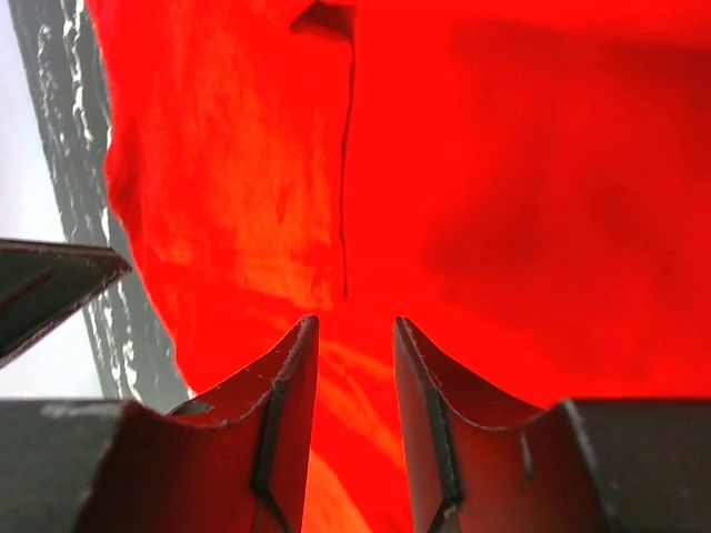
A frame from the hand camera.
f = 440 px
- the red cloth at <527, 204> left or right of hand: right
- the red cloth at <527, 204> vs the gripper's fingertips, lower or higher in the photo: higher
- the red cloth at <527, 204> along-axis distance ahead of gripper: 0.016m
